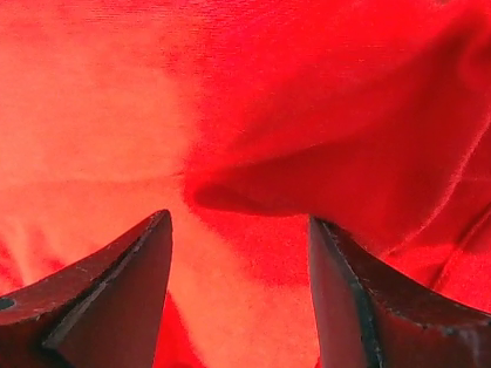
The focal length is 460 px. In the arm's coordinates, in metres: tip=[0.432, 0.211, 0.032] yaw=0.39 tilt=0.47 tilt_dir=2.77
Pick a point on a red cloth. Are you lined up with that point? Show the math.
Red cloth: at (407, 108)
Going straight down, the gripper lands at: (244, 210)
Error right in the image ~ 0.044 m
Error up in the image ~ 0.042 m
Image right, in the arm's axes = (cos(yaw), sin(yaw)) = (cos(0.39), sin(0.39)) = (0.925, 0.380)
Image up, in the arm's axes = (-sin(yaw), cos(yaw)) = (-0.380, 0.925)
Move = error right * image right + error up * image up = 0.044 * (0.925, 0.380) + 0.042 * (-0.380, 0.925) = (0.025, 0.056) m
New position = tip + move = (0.432, 0.211) + (0.025, 0.056) = (0.457, 0.267) m
Distance to move = sqrt(0.025**2 + 0.056**2) = 0.061 m
Lined up (within 0.02 m)? 0.061 >= 0.02, so no
